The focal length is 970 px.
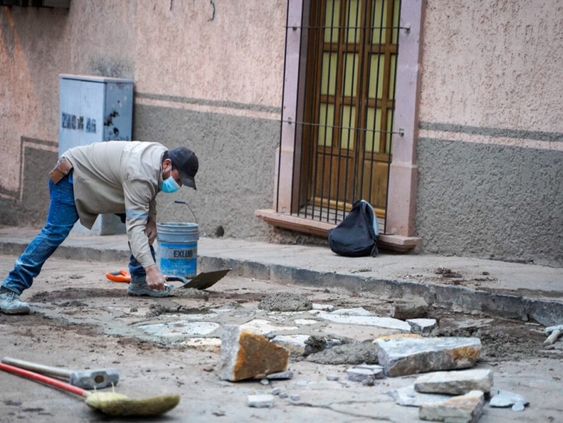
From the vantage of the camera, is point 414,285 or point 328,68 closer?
point 414,285

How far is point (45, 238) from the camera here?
6.65 meters

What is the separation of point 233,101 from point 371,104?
1790mm

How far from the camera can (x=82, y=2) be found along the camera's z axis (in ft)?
40.6

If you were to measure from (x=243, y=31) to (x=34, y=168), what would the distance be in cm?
444

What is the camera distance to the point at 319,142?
32.6ft

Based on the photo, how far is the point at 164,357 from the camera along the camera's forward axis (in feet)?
18.0

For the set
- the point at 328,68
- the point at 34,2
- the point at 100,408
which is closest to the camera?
the point at 100,408

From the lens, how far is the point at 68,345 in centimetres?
570

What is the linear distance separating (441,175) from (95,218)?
326 cm

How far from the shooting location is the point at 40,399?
4.64 meters

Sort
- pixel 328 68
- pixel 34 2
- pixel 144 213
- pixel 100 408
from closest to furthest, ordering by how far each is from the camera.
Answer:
pixel 100 408
pixel 144 213
pixel 328 68
pixel 34 2

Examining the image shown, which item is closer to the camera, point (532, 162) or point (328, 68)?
point (532, 162)

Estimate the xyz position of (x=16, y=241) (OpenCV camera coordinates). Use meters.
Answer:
(-3.05, 0.35, 11.12)

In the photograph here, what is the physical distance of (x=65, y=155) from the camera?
268 inches

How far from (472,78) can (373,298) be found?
2196 millimetres

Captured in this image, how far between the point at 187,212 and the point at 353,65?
2.85 meters

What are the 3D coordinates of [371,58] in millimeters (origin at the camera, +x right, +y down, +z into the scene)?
(870, -1471, 9338)

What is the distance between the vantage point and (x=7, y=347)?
5624 mm

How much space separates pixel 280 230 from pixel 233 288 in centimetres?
214

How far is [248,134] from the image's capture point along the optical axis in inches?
408

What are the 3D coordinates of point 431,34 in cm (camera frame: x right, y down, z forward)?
(134, -157, 861)

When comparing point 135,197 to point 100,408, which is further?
point 135,197
